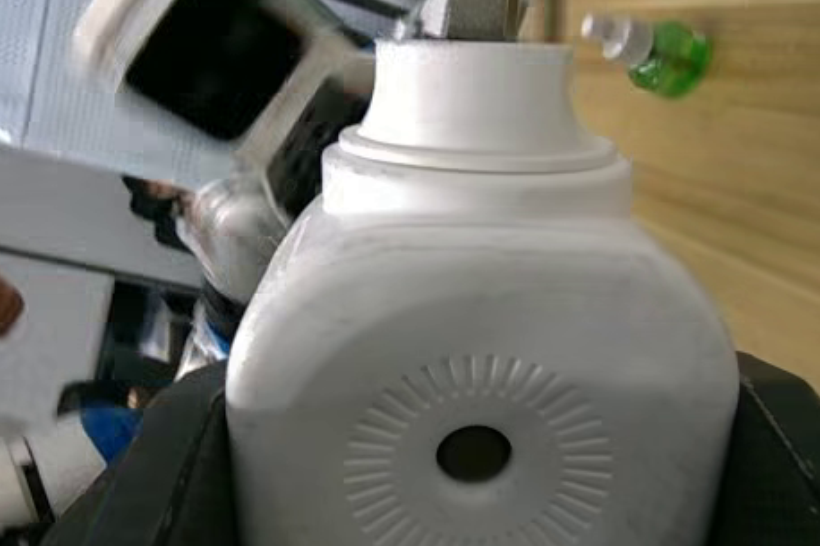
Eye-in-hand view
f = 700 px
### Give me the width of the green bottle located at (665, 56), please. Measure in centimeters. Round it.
4 centimeters

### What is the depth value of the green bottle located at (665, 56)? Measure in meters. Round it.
0.44 meters

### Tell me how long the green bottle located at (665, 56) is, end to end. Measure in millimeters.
81 millimeters

